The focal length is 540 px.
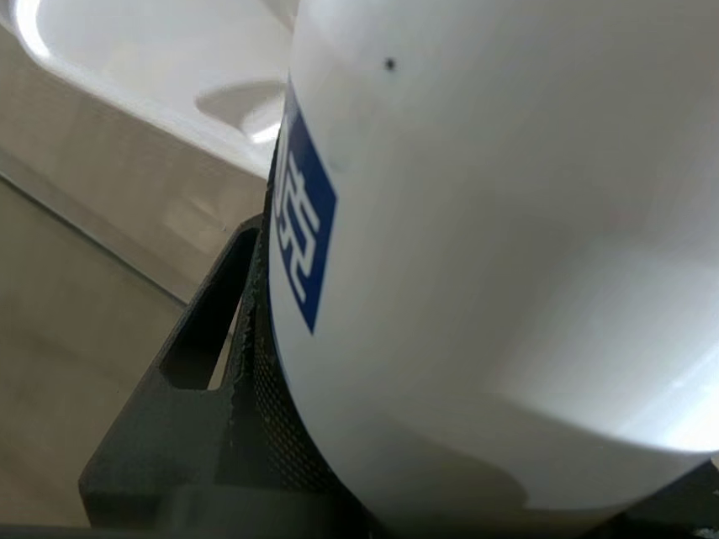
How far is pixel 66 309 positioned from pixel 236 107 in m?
0.61

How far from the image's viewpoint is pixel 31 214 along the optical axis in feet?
2.26

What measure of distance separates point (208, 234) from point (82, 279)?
0.21 meters

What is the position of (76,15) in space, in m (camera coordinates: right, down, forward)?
(-0.146, -0.131, 0.268)

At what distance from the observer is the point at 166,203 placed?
0.66m

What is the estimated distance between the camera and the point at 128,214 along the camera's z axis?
2.195 feet

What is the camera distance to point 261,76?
27.4 centimetres

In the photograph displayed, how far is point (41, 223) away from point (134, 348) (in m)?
0.21

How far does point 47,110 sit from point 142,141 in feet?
0.41

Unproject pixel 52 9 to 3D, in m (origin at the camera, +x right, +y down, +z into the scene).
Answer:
(-0.159, -0.135, 0.269)

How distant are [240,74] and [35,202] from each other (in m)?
0.54

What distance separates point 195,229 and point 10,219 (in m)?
0.27

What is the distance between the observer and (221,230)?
658mm

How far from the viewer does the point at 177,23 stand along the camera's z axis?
0.873 ft

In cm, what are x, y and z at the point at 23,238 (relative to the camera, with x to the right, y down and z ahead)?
(-45.5, -4.3, 70.8)

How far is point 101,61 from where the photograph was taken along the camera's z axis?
0.914 feet

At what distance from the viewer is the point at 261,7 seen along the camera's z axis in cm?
25.8

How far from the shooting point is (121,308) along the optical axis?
0.74 metres
